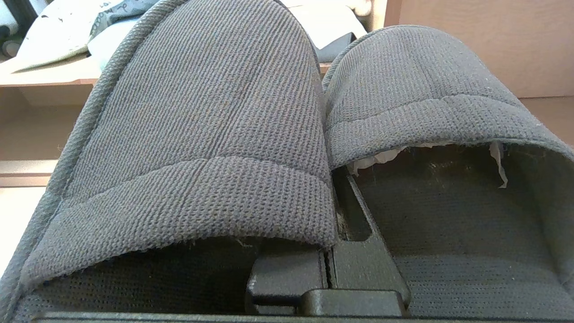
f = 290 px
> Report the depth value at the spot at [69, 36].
88.4 centimetres
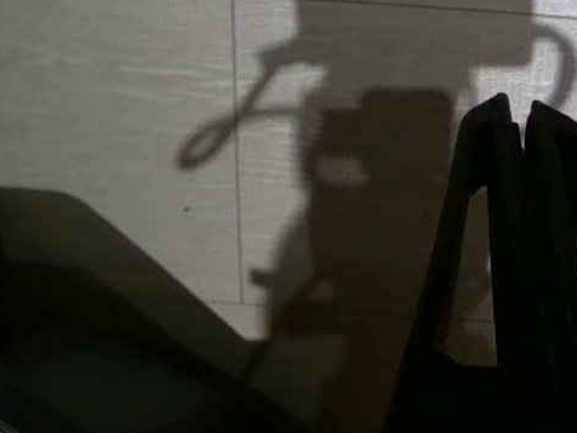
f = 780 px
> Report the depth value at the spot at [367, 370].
52.6 centimetres
